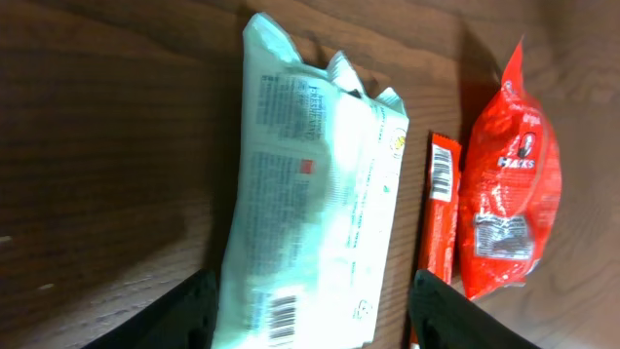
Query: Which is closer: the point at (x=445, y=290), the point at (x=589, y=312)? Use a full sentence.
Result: Depth-wise, of the point at (x=445, y=290) and the point at (x=589, y=312), the nearer is the point at (x=445, y=290).
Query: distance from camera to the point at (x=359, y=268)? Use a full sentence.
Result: Relative to the camera, the point at (x=359, y=268) sits at a depth of 13 centimetres.
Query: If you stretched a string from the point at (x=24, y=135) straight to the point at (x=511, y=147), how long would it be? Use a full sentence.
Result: The real-world distance between the point at (x=24, y=135) and the point at (x=511, y=147) is approximately 23 centimetres.
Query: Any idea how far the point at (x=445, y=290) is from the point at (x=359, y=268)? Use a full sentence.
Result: A straight line from the point at (x=445, y=290) to the point at (x=359, y=268) would be 6 centimetres long.
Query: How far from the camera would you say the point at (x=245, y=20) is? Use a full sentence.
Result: Measured from the camera, the point at (x=245, y=20) is 12 centimetres away.
